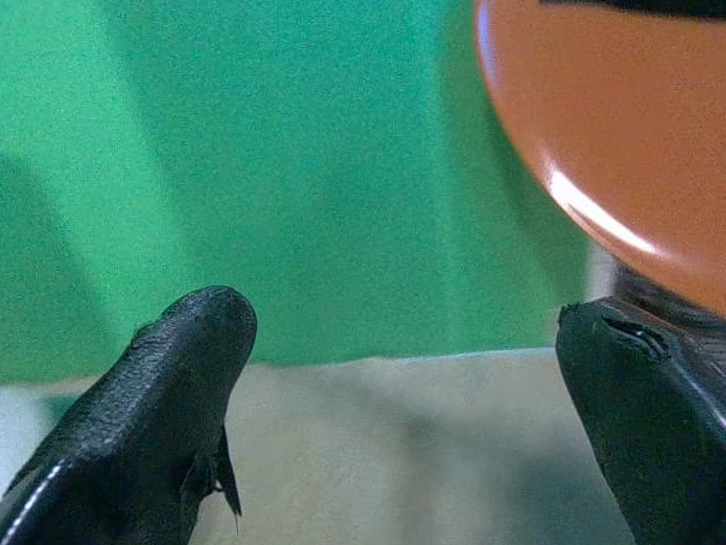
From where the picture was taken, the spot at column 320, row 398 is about 13 in away.
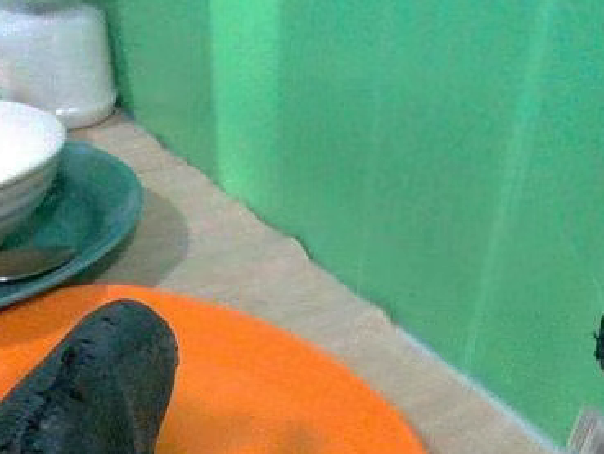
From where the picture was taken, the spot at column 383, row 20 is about 12 in away.
